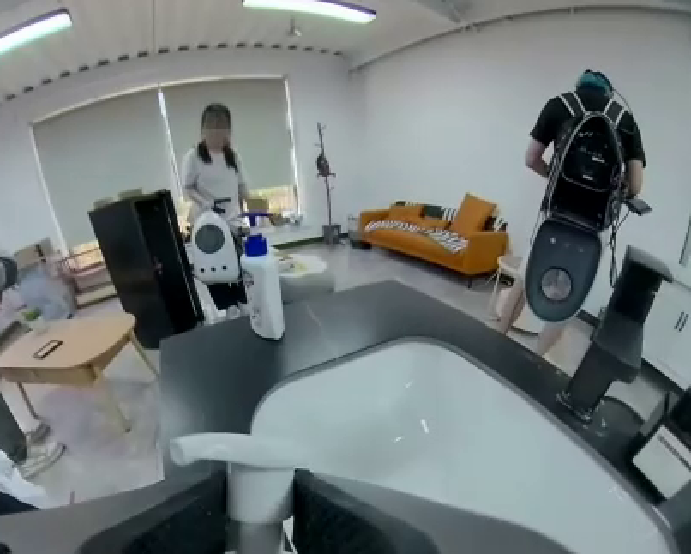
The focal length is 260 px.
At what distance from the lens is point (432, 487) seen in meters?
0.273

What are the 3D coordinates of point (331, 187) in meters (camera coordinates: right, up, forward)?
(-0.174, 1.396, 4.169)

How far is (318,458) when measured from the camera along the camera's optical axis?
256 mm

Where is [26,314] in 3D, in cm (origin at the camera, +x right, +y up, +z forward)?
(-181.3, -7.7, 77.8)

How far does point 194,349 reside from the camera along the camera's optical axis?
1.033 feet

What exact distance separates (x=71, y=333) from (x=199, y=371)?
1.359 metres

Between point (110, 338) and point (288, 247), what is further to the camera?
point (288, 247)

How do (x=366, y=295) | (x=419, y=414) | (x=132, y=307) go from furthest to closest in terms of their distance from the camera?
1. (x=132, y=307)
2. (x=366, y=295)
3. (x=419, y=414)

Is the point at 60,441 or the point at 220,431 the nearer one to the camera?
the point at 220,431

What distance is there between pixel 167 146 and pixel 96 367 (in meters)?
3.263

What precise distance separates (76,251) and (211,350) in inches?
150.01

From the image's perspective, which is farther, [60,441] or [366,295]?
[60,441]

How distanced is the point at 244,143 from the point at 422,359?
13.064ft

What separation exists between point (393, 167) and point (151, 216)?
3.277 metres

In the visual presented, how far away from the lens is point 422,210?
11.726 ft

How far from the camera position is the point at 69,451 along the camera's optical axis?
0.584 metres

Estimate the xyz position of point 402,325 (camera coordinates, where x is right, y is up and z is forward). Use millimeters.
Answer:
(88, -70, 403)

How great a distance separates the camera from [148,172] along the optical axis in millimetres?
2774

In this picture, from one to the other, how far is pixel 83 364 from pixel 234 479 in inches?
47.24

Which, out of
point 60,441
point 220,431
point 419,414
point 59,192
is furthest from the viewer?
point 59,192

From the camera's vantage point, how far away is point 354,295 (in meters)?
0.497

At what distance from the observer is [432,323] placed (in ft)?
1.349

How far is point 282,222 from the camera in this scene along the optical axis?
13.124ft
